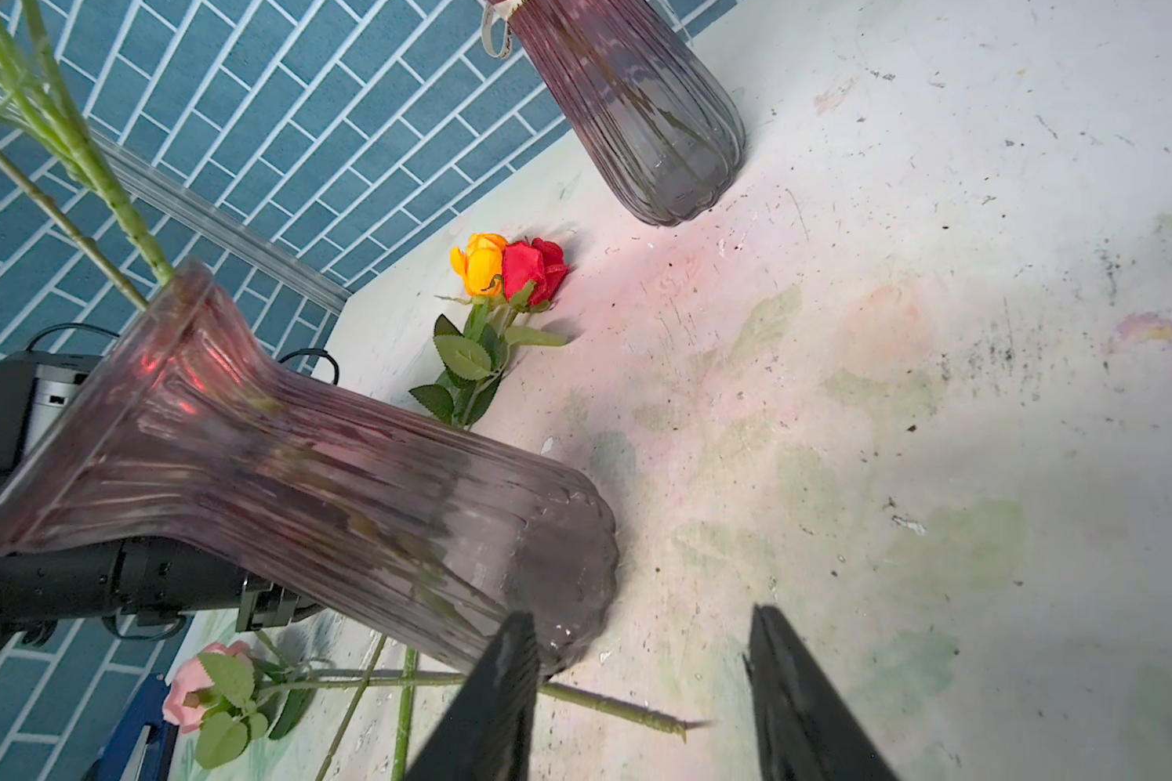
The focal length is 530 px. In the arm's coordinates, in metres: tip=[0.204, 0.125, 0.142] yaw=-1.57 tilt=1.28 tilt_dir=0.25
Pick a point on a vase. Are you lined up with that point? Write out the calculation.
Vase: pixel (426, 528)
Spot straight below the gripper: (894, 725)
Error right in the picture ~ -0.126 m
Error up in the picture ~ 0.060 m
Picture right, in the arm's axes = (cos(yaw), sin(yaw)) = (cos(-1.57), sin(-1.57)) = (0.001, -1.000)
Picture up, in the arm's axes = (-sin(yaw), cos(yaw)) = (1.000, 0.001)
Move = error right * picture right + error up * picture up = -0.126 * (0.001, -1.000) + 0.060 * (1.000, 0.001) = (0.060, 0.126) m
Goal = tip + move = (0.204, 0.125) + (0.060, 0.126) = (0.264, 0.251) m
Distance to move = sqrt(0.060**2 + 0.126**2) = 0.140 m
Lined up (within 0.02 m)? 0.140 >= 0.02, so no
